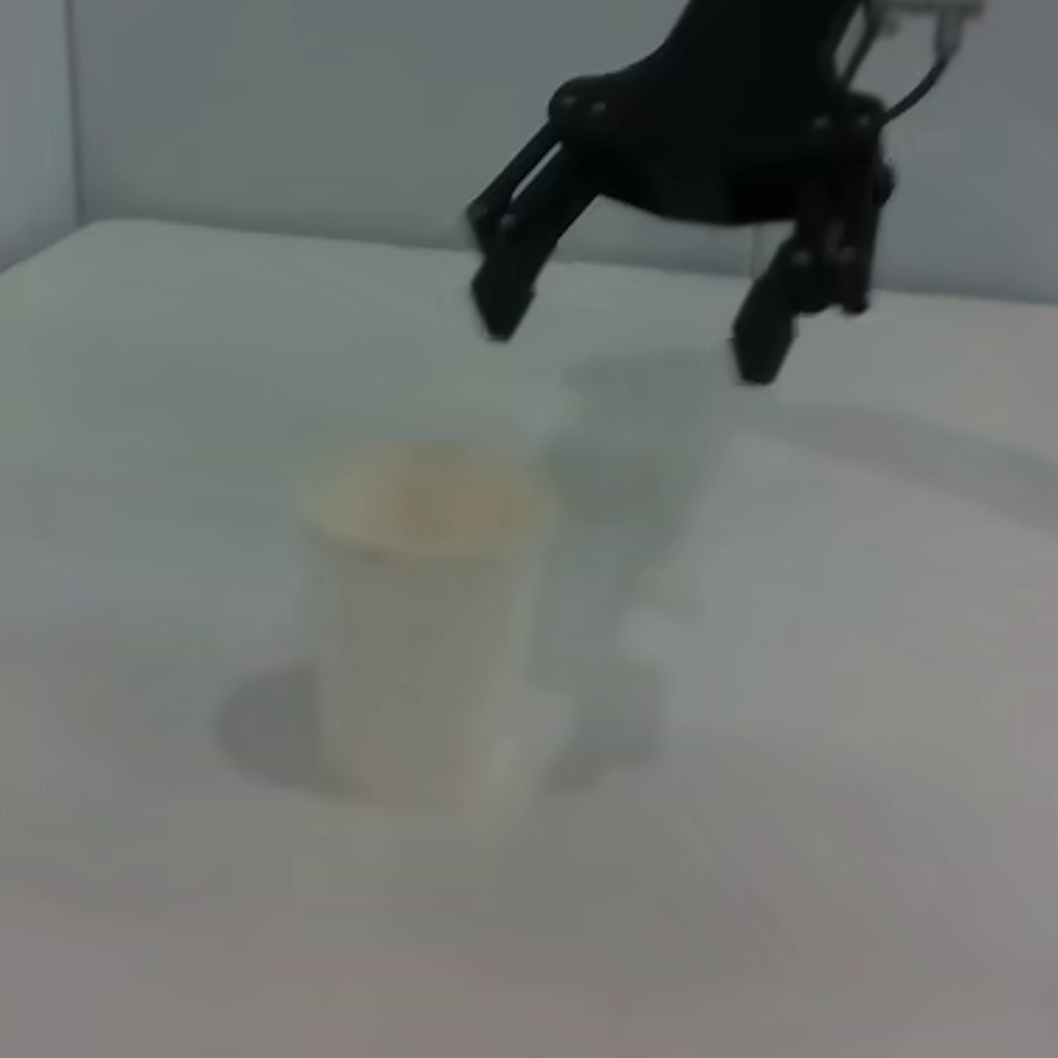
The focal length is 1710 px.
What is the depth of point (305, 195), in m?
0.99
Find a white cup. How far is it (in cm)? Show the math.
Location: (437, 713)
Endpoints: (429, 445), (429, 806)
Apparent span = 806 - 445 = 361 px
Real span ≈ 9.6 cm
Depth = focal length * real span / apparent span = 1710 * 9.6 / 361 = 45.5 cm
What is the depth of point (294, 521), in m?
0.62
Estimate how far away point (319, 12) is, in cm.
94.4
